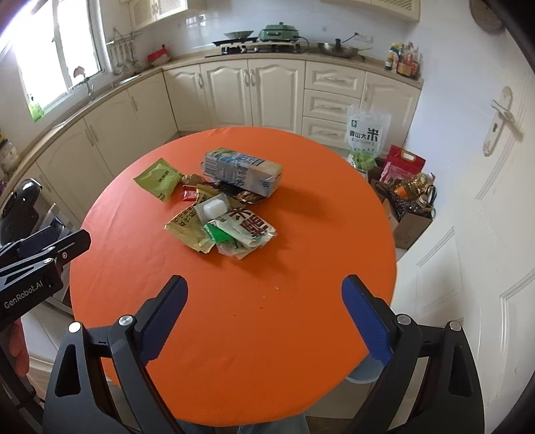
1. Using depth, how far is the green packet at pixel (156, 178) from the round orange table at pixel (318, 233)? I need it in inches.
My estimate is 11.0 inches.
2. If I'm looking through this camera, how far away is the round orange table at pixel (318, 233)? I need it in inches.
Its depth is about 10.4 inches.
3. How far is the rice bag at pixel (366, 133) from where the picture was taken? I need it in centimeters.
The camera is 119.2 centimeters from the rice bag at pixel (366, 133).
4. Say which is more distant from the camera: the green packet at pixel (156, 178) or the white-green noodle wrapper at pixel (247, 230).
It would be the green packet.
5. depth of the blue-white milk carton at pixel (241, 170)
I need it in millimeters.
About 292 millimeters from the camera.
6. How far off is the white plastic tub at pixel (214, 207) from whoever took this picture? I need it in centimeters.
Approximately 26.3 centimeters.
